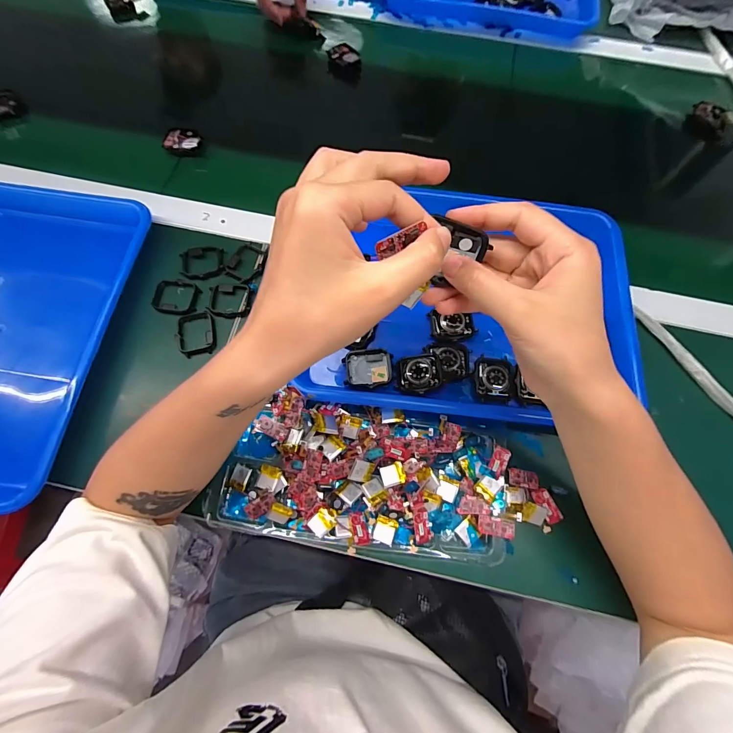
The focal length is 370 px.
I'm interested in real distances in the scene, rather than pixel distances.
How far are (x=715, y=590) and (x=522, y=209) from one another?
0.887ft

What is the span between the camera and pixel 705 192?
1.24m

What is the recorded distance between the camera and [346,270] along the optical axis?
168mm

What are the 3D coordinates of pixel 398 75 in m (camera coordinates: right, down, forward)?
(0.078, -0.724, 0.928)

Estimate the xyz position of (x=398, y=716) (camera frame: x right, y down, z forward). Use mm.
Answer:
(23, 247, 264)

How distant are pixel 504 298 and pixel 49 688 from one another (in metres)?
0.29

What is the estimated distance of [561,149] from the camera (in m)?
1.62

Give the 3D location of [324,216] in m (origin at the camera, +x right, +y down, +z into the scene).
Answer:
(-0.018, -0.064, 0.160)

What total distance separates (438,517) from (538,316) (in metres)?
0.21

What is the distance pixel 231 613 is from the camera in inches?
18.67

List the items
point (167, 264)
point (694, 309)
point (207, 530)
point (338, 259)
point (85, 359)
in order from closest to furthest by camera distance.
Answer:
point (338, 259) → point (85, 359) → point (167, 264) → point (694, 309) → point (207, 530)

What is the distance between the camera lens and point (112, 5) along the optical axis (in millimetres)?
593

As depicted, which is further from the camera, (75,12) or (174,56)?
(174,56)

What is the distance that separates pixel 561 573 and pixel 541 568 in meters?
0.01

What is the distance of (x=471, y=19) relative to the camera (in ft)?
1.85

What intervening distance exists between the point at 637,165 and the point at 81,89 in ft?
6.50

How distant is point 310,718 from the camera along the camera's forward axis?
231 millimetres

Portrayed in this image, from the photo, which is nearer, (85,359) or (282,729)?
(282,729)

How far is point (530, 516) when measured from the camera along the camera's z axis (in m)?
0.33

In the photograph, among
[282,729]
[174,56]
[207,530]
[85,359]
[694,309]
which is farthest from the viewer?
[174,56]

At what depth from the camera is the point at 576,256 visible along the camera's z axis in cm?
20.3

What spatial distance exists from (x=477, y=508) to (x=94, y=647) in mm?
274
